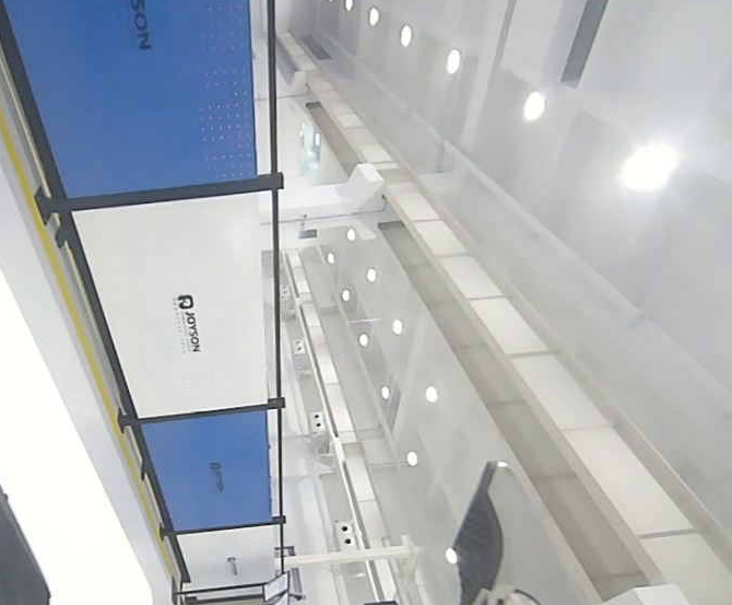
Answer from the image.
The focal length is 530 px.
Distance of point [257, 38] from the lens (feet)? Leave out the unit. 7.1
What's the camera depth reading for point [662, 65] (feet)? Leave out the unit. 15.5
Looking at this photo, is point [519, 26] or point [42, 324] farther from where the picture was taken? point [519, 26]
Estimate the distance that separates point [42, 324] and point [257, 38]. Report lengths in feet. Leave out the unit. 4.5
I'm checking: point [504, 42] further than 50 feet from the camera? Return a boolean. False
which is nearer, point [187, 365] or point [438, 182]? point [187, 365]
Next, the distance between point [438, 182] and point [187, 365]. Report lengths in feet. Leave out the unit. 17.7
